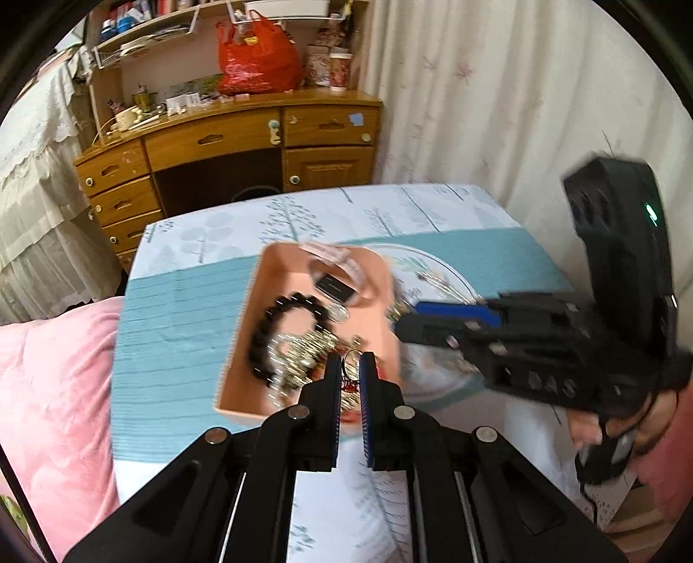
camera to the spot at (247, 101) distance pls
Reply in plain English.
Estimated at 67.5 centimetres.
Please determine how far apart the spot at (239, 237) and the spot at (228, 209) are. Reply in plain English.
Straight line: 8.0 centimetres.
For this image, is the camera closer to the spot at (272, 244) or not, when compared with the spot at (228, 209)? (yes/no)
Yes.
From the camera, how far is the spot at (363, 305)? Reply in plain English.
The camera is 27.8 centimetres from the spot at (363, 305).
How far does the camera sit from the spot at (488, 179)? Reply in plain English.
About 51.2 centimetres from the camera.
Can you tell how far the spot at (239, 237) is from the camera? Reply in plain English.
Its depth is about 33.4 centimetres.
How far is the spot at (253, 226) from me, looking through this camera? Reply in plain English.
Approximately 35.0 centimetres.
